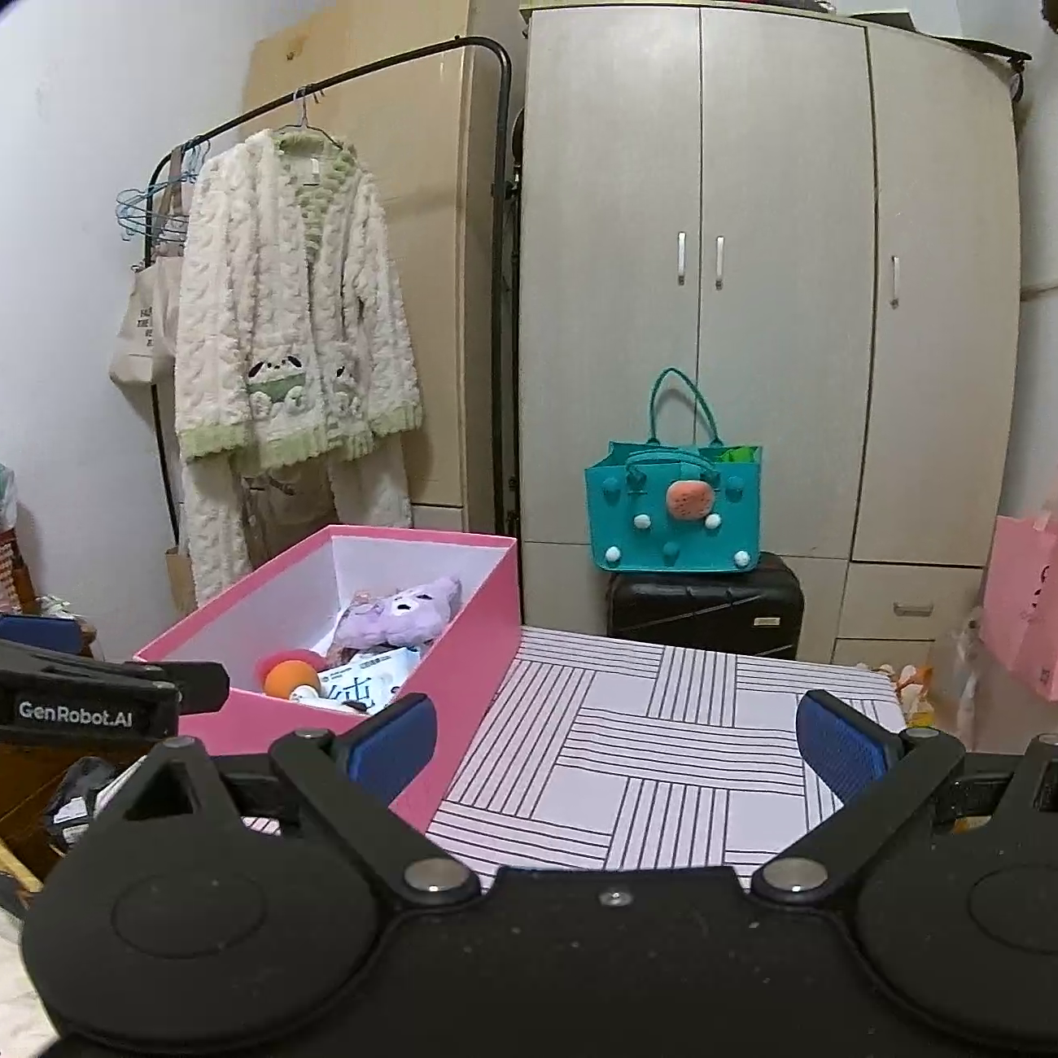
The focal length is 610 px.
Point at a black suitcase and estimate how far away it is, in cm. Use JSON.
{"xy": [705, 607], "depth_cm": 105.6}
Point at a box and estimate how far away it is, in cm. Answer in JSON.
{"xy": [461, 644], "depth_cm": 40.7}
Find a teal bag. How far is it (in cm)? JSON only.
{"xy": [672, 505], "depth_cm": 100.5}
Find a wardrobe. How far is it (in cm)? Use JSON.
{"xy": [770, 286], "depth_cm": 105.8}
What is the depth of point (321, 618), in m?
0.555
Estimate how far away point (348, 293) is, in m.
1.052
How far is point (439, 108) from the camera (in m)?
1.056
